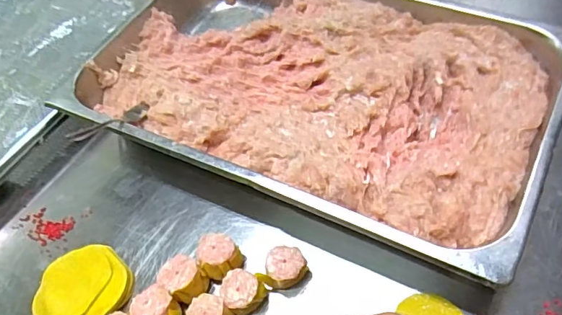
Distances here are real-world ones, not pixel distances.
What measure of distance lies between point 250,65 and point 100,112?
18.3 centimetres

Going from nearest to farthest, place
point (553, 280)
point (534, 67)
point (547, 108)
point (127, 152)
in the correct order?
point (553, 280) → point (547, 108) → point (534, 67) → point (127, 152)

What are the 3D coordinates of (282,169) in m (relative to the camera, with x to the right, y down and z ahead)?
(0.004, 0.013, 0.461)

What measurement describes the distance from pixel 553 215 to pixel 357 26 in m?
0.320

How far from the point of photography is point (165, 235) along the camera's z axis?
0.498 m

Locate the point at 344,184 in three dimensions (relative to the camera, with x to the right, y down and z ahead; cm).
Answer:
(6.2, 2.7, 42.8)

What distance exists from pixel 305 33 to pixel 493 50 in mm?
226

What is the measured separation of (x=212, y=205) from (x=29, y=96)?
12.58 inches

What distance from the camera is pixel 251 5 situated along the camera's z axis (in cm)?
70.1

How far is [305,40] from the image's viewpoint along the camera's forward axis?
1.922ft

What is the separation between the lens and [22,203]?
573 millimetres

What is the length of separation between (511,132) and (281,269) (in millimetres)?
264

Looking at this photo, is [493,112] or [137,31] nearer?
[493,112]

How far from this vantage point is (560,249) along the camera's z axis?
0.405 m

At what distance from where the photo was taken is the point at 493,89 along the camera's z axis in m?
0.481

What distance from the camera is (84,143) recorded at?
2.032 feet

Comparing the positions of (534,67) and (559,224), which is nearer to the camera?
(559,224)

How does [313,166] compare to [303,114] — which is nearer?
[313,166]

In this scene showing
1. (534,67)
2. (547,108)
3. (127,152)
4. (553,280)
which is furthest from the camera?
(127,152)

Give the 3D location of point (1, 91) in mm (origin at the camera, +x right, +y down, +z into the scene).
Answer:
(-369, -85, 671)

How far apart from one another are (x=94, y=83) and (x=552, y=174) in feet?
1.767

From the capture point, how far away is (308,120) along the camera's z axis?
0.501m

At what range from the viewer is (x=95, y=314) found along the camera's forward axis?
0.440m
